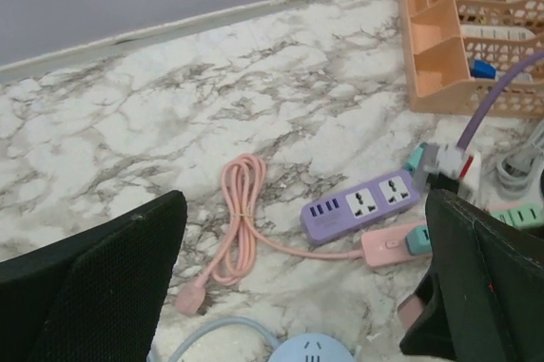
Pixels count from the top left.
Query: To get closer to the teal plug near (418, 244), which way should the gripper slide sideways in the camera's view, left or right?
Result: right
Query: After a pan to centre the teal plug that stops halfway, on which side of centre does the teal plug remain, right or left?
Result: right
